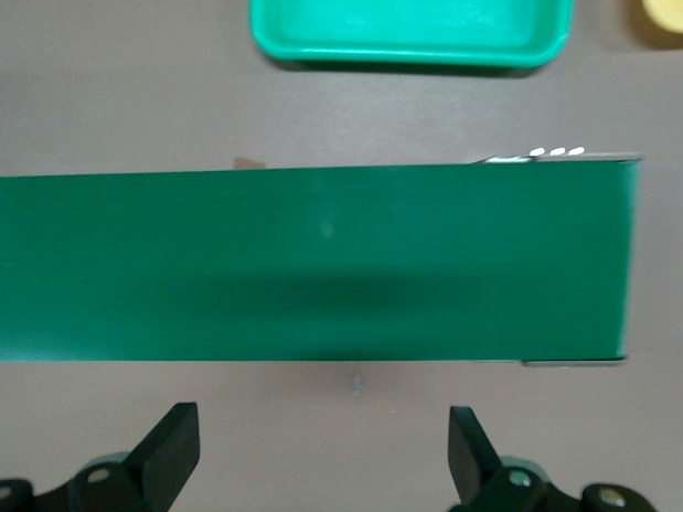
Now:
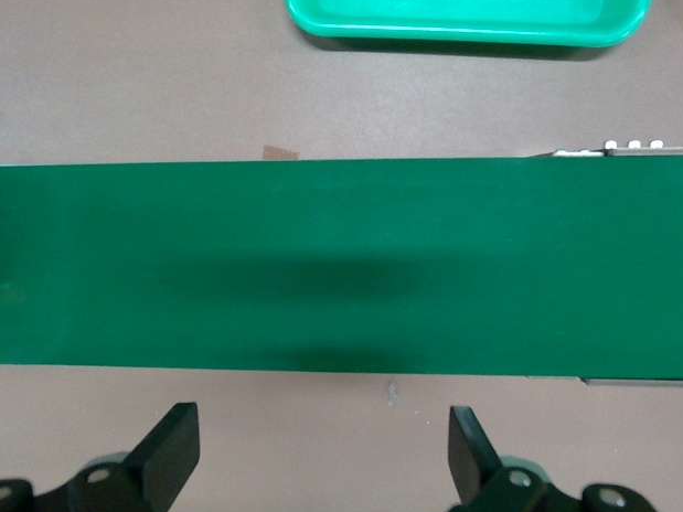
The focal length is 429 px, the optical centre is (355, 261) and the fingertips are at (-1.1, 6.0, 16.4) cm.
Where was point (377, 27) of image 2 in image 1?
[334, 50]
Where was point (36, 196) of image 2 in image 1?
[24, 205]
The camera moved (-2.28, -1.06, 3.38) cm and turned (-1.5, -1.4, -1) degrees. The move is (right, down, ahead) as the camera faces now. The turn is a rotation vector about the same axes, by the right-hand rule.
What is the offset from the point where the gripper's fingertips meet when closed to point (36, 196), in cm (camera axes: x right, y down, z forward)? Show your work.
In image 1: (24, 205)
Lens distortion: small
Corrected for the turn = (24, 205) rotated by (1.5, 1.4, 1) degrees = (40, 189)
Parallax in y = 189 - 196 = -7 px, too small to triangulate
Estimated depth ≈ 29.4 cm
Right of the camera ≈ -22.2 cm
Down from the camera ≈ -4.5 cm
Offset = (right, down, depth) - fingertips = (-22.2, -4.5, 29.4) - (-1.1, 6.0, 16.4) = (-21.1, -10.5, 13.0) cm
Between the fingers? no
